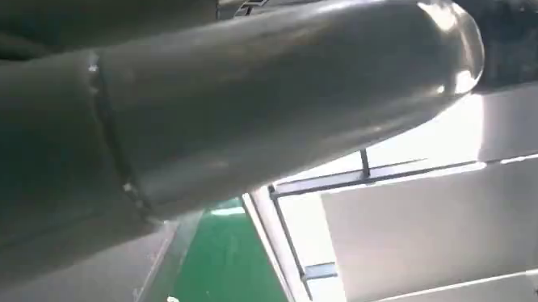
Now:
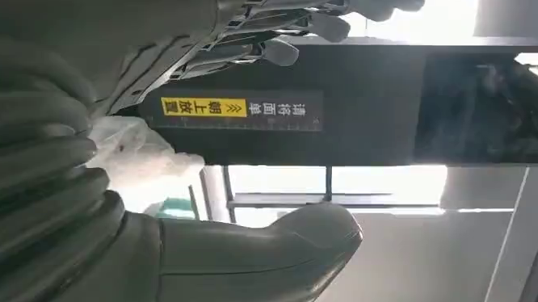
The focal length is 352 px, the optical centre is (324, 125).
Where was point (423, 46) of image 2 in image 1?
out of view
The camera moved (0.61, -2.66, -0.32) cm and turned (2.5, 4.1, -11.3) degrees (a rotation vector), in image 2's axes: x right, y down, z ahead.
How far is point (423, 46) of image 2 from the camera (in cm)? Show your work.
Match in image 1: out of view, so can't triangulate
Estimated depth ≈ 29.6 cm
